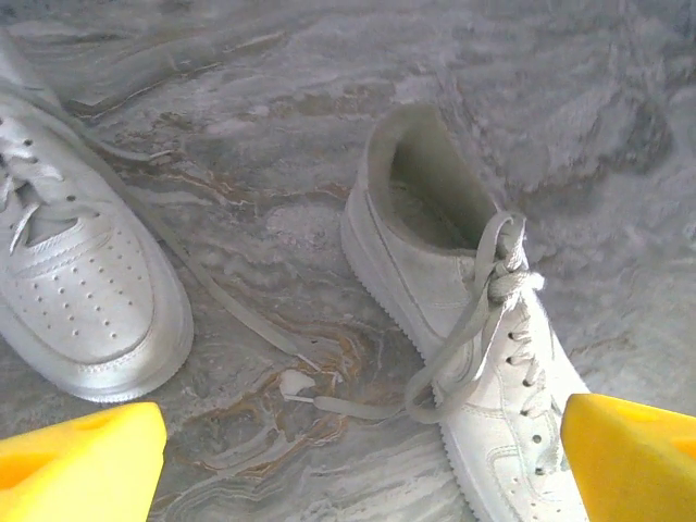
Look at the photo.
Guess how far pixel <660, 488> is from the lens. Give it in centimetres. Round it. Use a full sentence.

From the viewpoint of this photo, pixel <660, 488> is 7 cm away.

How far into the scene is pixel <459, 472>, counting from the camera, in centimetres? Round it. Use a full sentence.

Pixel <459, 472> appears at a camera distance of 24 cm.

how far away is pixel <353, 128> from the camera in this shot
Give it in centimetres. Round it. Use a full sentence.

The z-distance from the camera to pixel <353, 128> is 37 cm.

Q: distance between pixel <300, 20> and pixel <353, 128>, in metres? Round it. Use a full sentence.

Taking depth into account, pixel <300, 20> and pixel <353, 128> are 0.15 m apart.

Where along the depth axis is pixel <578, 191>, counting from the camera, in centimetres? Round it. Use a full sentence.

The z-distance from the camera to pixel <578, 191> is 37 cm.

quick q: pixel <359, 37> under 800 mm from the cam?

yes

